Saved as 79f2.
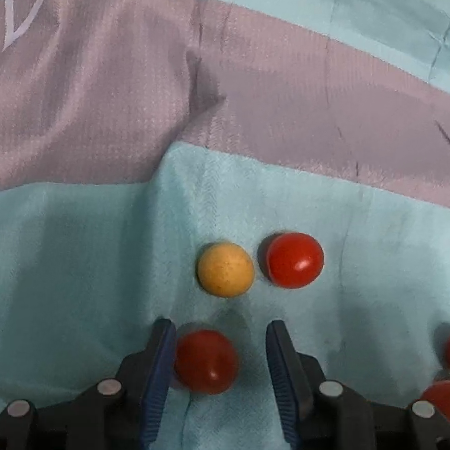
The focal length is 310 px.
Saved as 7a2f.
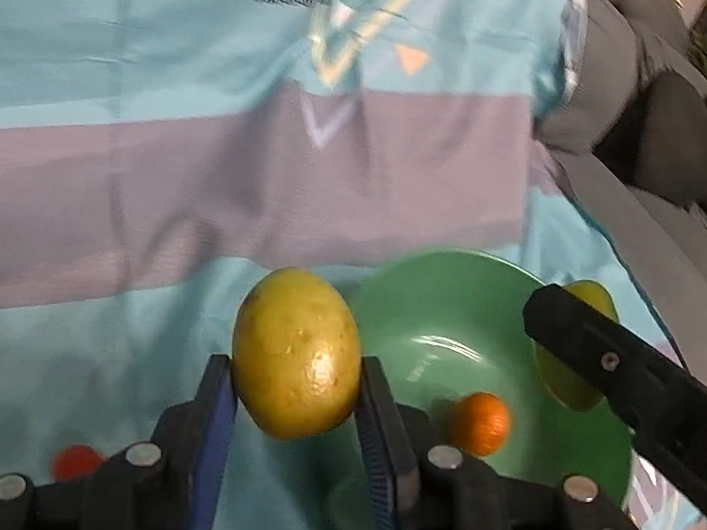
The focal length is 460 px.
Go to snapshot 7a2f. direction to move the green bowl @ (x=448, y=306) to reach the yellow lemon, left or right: left
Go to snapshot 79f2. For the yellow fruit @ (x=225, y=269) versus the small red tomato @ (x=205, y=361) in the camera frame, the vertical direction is up.
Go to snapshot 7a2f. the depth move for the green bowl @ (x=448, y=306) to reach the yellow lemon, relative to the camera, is closer
